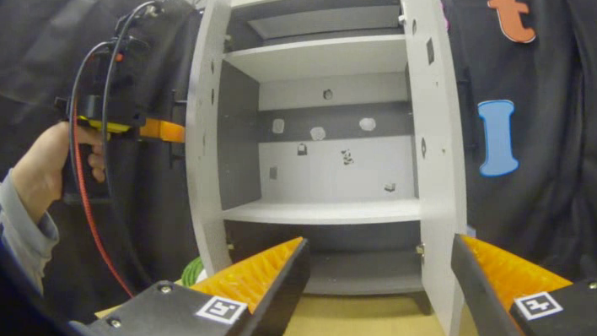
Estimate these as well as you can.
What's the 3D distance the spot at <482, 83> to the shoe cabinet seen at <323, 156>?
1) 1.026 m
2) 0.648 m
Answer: 2
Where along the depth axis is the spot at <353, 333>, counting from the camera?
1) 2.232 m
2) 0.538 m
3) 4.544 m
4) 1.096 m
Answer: 2
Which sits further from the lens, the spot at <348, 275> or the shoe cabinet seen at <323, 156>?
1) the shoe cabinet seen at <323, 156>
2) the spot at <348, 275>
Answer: 1
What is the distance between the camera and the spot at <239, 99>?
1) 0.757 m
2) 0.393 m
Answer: 1
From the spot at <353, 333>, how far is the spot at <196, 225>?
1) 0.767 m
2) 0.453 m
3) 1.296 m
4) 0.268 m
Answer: 2
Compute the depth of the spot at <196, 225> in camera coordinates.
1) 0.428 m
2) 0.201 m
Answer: 1
